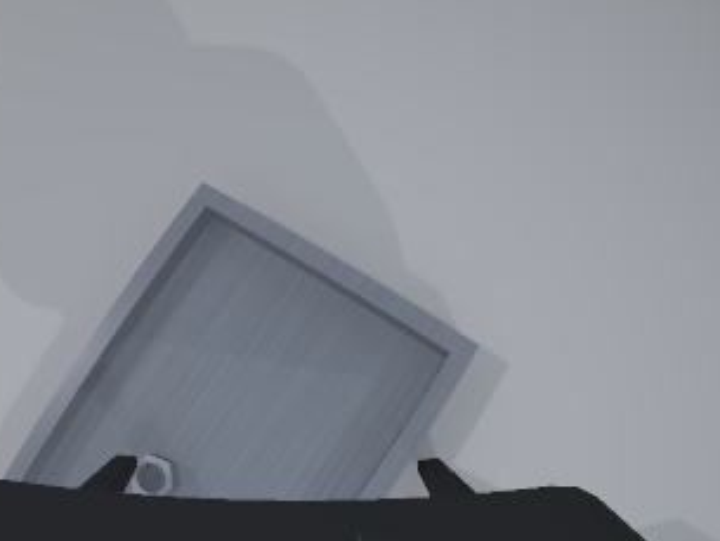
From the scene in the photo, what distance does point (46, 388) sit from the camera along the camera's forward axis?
0.14 meters

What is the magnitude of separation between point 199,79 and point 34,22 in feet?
0.37

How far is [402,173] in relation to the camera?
0.17m

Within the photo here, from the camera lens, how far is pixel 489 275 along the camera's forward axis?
161 millimetres

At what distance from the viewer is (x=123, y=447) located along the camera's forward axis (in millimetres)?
136

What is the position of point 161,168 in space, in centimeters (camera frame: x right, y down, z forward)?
(-7.0, -3.8, 17.1)

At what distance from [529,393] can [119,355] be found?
130mm

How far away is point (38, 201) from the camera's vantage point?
166 mm

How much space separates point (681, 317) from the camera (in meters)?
0.16

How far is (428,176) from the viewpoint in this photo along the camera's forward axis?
0.17 m

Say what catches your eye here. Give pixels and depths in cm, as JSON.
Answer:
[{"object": "nut", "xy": [142, 476], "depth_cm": 13.2}, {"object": "tray", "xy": [249, 369], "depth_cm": 14.6}]

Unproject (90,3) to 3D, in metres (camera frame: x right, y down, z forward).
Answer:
(-0.125, -0.137, 0.203)

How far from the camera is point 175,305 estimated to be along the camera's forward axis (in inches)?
5.96
